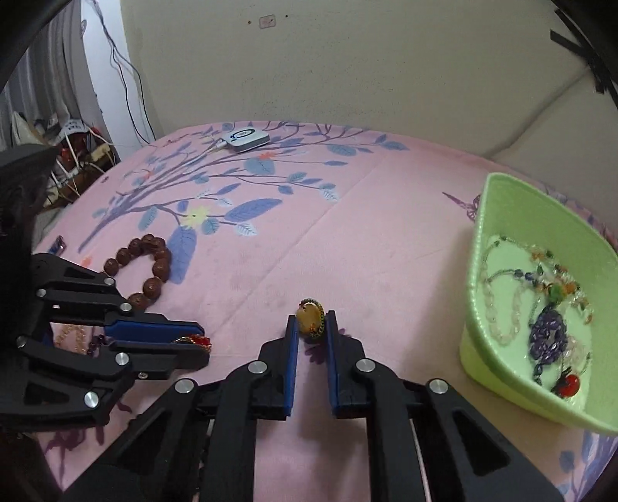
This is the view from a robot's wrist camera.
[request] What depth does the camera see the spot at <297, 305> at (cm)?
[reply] 13.7 cm.
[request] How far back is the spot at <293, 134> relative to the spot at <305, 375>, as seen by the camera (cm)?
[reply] 23.7 cm.
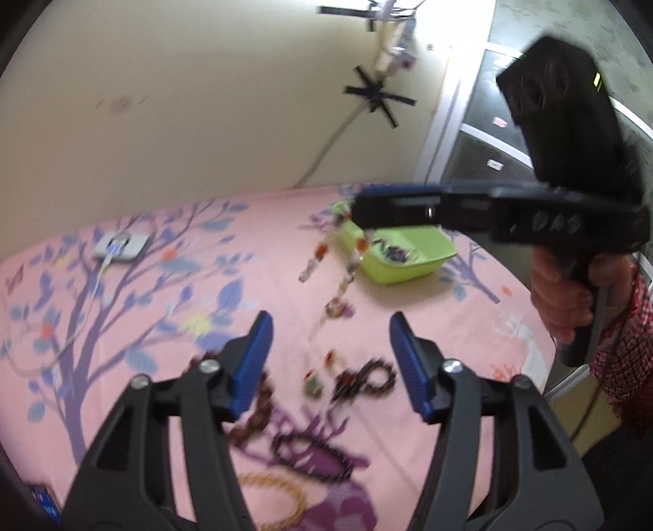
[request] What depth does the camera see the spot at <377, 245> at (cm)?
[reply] 42.5 cm.
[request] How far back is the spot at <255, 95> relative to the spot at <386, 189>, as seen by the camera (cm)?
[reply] 23.5 cm.
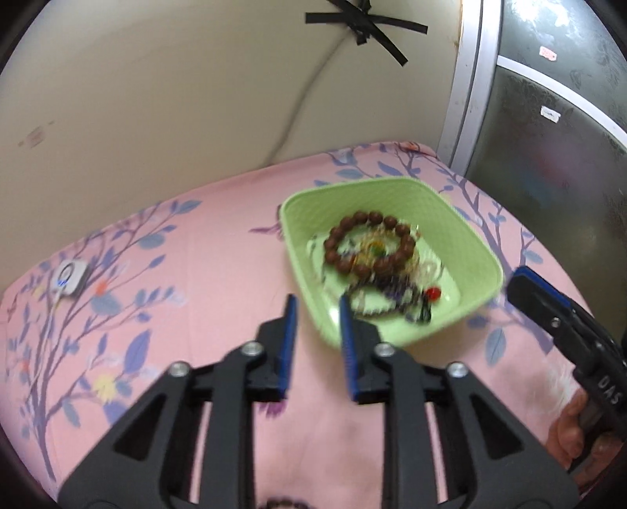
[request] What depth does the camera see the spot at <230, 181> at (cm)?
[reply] 34.6 cm.
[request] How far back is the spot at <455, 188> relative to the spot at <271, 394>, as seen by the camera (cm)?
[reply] 28.2 cm.
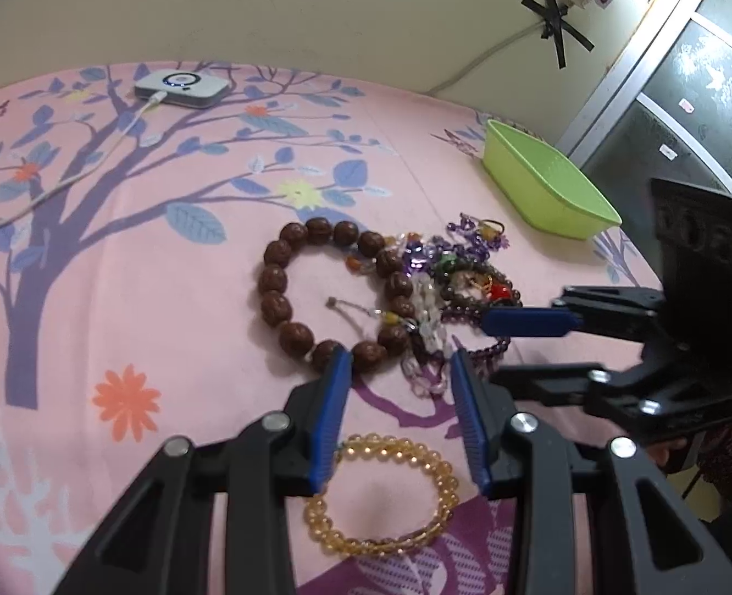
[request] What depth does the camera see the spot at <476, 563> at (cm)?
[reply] 11.9 cm.
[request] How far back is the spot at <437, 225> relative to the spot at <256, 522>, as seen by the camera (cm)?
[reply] 20.9 cm.
